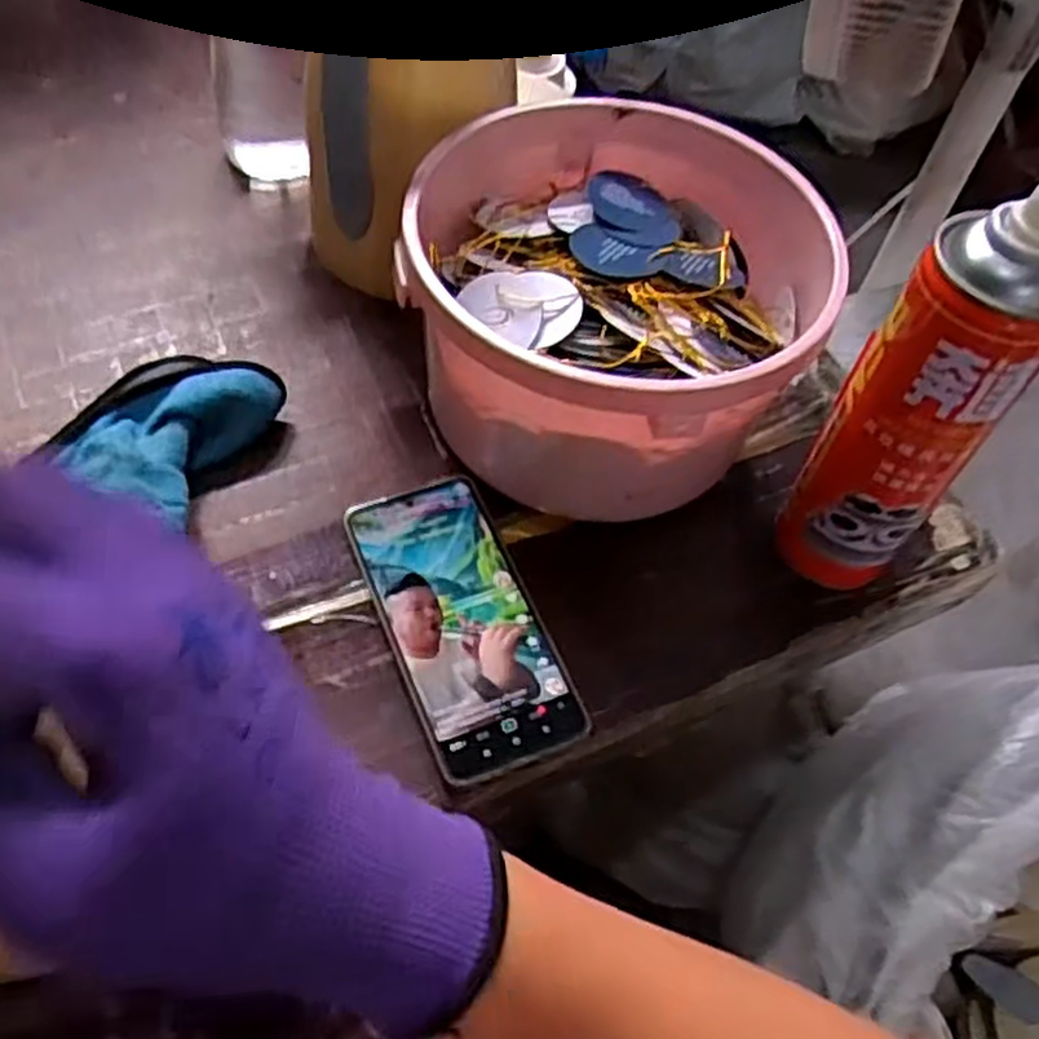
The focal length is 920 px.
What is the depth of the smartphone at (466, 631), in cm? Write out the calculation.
Opposite edges: (409, 490), (522, 765)
True span across the view: about 15.5 cm
Apparent span = sqrt((522 - 409)^2 + (765 - 490)^2) = 297 px
Depth = focal length * true span / apparent span = 920 * 15.5 / 297 = 48.0 cm
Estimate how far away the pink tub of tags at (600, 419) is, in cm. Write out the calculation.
Opposite edges: (395, 292), (847, 292)
True span across the view: about 25.8 cm
Apparent span = 847 - 395 = 452 px
Depth = focal length * true span / apparent span = 920 * 25.8 / 452 = 52.5 cm
